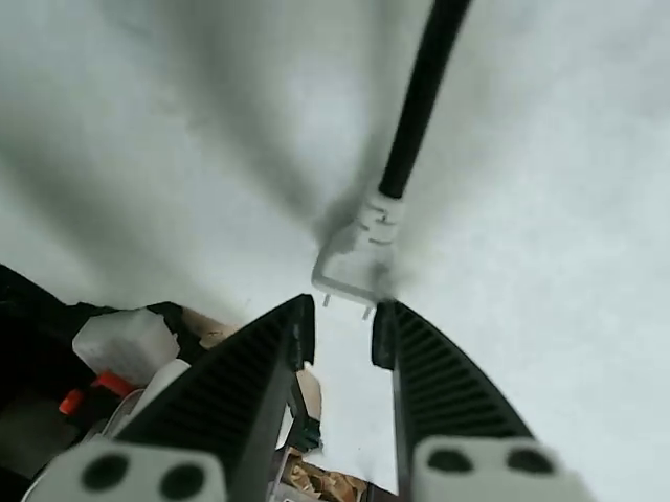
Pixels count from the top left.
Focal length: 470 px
### Does the gap between the lens and the point at [504, 273] exceed 0.063 meters?
A) No B) Yes
B) Yes

### The point at [393, 290] or the point at [333, 327]: which one is nearer the camera?
A) the point at [393, 290] B) the point at [333, 327]
A) the point at [393, 290]

### Using depth, how far is the point at [504, 273] from the point at [333, 327]?
A) 0.304 meters B) 0.062 meters C) 0.179 meters D) 0.105 meters
B) 0.062 meters

### How much distance separates the camera from the point at [22, 273]?
A) 0.201 meters B) 0.046 meters C) 0.096 meters D) 0.421 meters
A) 0.201 meters

### Could you estimate how far the point at [549, 455] is from the camera?
A) 0.075 meters B) 0.040 meters
A) 0.075 meters

### What's the as-the-crow-flies distance from the point at [152, 28] to the point at [549, 455]?
A) 0.029 meters B) 0.015 meters C) 0.056 meters D) 0.107 meters
D) 0.107 meters

